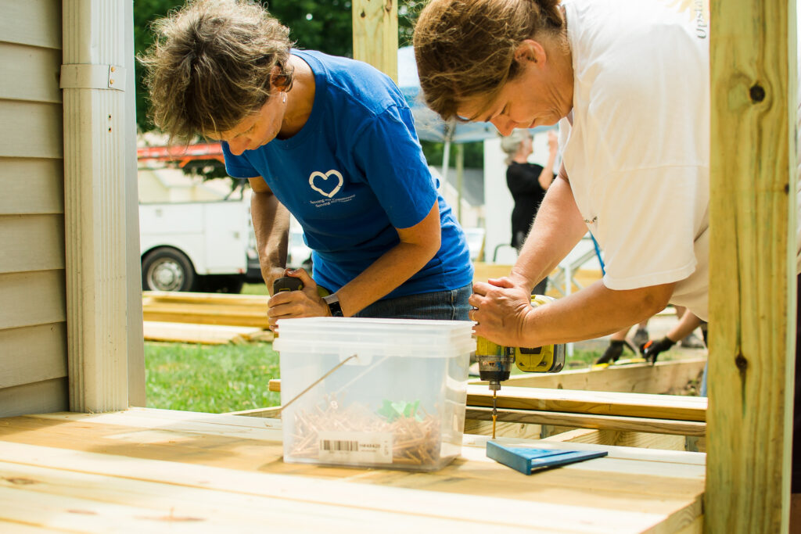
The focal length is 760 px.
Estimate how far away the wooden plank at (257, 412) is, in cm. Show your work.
Edges: (227, 414), (280, 413)
Physical size across the view: about 18.6 cm
Size in the image = sqrt((280 - 227)^2 + (414 - 413)^2) = 53 px
Depth = focal length * physical size / size in the image = 760 * 18.6 / 53 = 266.7 cm
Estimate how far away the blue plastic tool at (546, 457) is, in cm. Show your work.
Edges: (486, 444), (606, 456)
Physical size across the view: about 24.9 cm
Size in the image = sqrt((606 - 486)^2 + (456 - 444)^2) = 121 px
Depth = focal length * physical size / size in the image = 760 * 24.9 / 121 = 156.4 cm
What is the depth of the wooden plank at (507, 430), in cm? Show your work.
Edges: (464, 427), (541, 432)
Physical size across the view: about 29.9 cm
Size in the image = sqrt((541 - 464)^2 + (432 - 427)^2) = 77 px
Depth = focal length * physical size / size in the image = 760 * 29.9 / 77 = 295.1 cm
